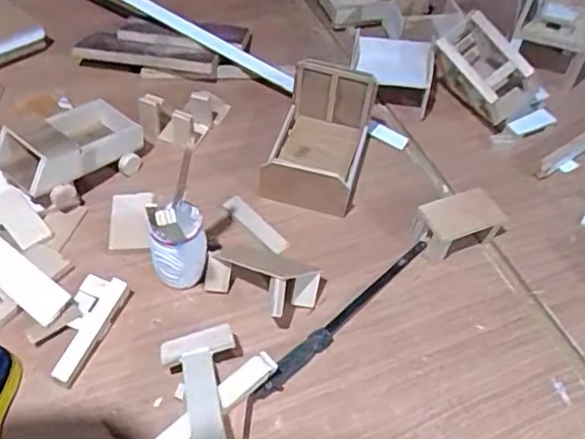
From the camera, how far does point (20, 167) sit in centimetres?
71.8

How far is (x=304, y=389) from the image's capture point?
2.058ft

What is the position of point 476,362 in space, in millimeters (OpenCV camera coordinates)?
(210, 163, 659)

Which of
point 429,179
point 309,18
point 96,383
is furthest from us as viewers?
point 309,18

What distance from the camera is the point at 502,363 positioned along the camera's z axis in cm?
66.2

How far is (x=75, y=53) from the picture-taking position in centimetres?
90.0

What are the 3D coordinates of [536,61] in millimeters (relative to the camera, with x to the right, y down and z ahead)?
(441, -286, 1041)

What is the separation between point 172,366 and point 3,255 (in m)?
0.248

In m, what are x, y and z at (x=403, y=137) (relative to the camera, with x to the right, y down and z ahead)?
(0.168, -0.124, 0.873)

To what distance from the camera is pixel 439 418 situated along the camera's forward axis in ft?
2.020

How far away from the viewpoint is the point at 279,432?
59.2cm

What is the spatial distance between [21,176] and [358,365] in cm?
46.8

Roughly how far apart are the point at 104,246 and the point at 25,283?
0.349ft

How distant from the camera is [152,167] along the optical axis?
79.3 cm

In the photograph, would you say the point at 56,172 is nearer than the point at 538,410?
No

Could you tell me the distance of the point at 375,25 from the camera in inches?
41.14

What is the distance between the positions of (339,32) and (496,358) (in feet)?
2.170

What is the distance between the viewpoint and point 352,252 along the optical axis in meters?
0.754

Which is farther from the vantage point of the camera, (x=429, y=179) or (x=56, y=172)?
(x=429, y=179)

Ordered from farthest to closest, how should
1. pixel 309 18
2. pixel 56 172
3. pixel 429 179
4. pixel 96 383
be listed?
pixel 309 18 > pixel 429 179 > pixel 56 172 > pixel 96 383

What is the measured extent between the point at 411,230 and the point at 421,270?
5.6 centimetres

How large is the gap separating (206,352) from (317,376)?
127 mm

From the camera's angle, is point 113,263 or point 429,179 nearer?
point 113,263
